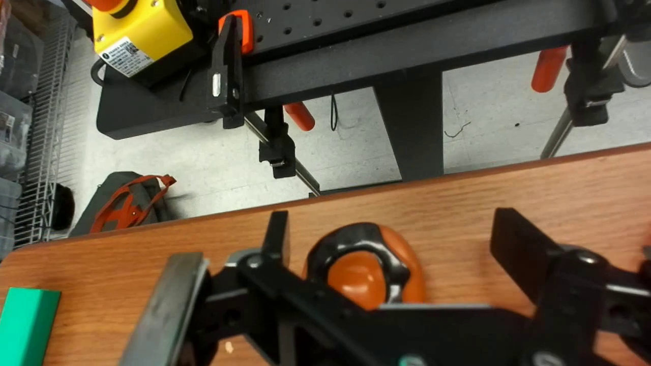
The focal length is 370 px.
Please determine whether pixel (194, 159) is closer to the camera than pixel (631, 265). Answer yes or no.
no

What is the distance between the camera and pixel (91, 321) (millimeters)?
about 240 millimeters

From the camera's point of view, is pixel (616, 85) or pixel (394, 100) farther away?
pixel (394, 100)

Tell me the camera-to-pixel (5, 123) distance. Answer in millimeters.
about 1386 millimeters

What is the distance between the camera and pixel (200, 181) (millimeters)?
about 1216 millimeters

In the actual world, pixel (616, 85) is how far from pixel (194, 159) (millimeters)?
about 1187 millimeters

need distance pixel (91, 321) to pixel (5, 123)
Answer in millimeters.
about 1580 millimeters

